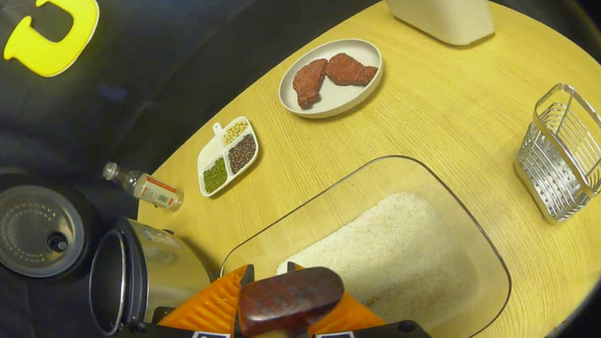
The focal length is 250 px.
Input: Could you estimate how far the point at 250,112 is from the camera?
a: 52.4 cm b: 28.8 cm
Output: a
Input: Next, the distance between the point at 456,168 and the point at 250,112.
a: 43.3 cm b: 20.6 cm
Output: a
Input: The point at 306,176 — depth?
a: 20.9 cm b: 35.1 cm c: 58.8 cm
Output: b
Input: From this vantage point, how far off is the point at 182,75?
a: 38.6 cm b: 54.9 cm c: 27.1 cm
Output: b
